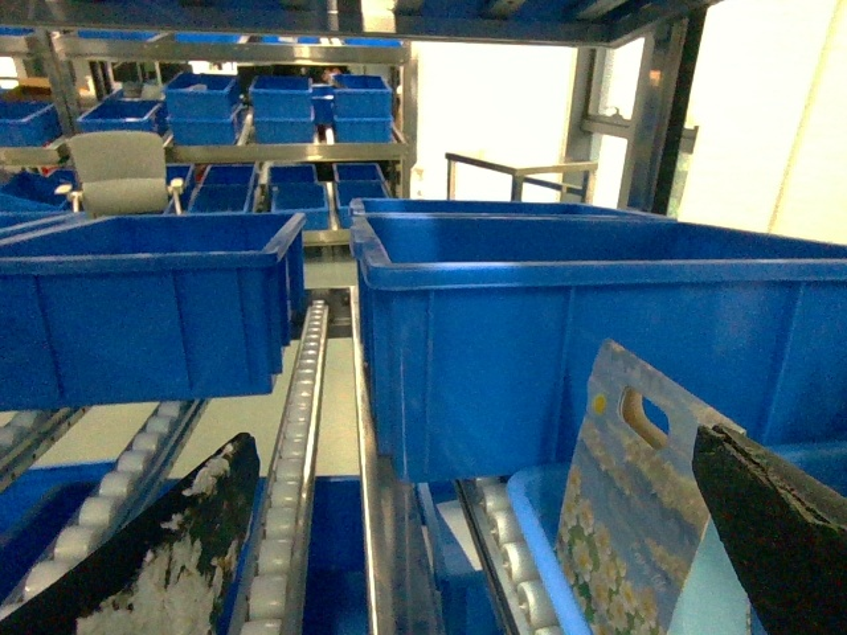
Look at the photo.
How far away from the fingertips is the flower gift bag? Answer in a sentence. Right now, the flower gift bag is 202 mm from the gripper tips.
